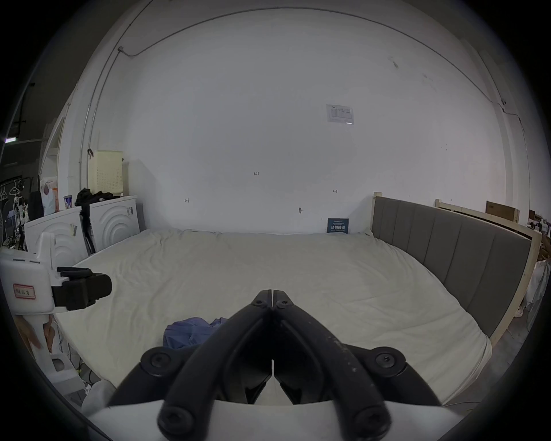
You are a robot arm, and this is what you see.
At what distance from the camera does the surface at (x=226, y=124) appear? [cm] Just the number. 115.2
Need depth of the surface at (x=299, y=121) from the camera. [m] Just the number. 1.111
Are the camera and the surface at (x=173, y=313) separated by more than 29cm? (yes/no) Yes.
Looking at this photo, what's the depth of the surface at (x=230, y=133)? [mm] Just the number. 1169
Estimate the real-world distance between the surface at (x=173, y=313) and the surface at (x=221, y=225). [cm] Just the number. 98.5
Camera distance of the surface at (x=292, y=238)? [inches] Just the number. 43.9
